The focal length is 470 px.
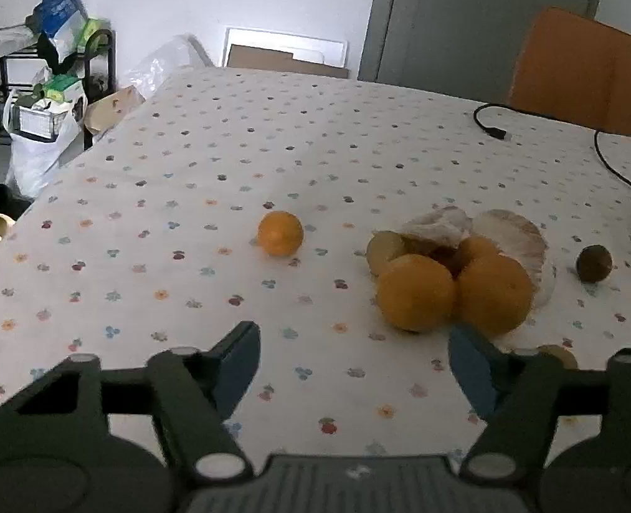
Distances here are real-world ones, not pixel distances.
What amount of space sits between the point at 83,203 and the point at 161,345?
0.126 m

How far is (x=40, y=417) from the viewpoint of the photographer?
0.226ft

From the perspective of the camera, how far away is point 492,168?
382mm

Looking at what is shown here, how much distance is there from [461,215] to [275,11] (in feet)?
5.124

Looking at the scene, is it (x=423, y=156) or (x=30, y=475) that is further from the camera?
(x=423, y=156)

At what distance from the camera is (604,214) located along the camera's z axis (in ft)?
1.151

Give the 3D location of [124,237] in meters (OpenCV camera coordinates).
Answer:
(-0.109, -0.009, 0.248)

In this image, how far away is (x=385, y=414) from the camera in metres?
0.183

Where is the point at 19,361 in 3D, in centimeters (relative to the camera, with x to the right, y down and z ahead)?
(-13.1, 4.8, 17.1)

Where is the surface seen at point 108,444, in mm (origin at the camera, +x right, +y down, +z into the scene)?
(-33, 30, 64)

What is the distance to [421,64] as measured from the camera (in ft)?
5.244

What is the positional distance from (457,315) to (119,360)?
0.159 metres

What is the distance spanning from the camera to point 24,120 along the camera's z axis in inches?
52.70

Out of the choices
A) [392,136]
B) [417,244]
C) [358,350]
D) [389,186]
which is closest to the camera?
[358,350]

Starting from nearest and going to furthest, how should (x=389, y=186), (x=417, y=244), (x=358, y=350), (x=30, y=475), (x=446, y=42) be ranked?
(x=30, y=475)
(x=358, y=350)
(x=417, y=244)
(x=389, y=186)
(x=446, y=42)

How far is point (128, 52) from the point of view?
5.276 feet

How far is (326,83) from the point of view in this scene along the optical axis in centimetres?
51.1

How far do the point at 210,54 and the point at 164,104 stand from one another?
4.570 ft

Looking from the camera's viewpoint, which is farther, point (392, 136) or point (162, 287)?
point (392, 136)

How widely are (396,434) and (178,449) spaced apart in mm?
129

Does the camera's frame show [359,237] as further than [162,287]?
Yes

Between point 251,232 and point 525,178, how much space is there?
25.3cm

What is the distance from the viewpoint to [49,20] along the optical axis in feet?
4.284
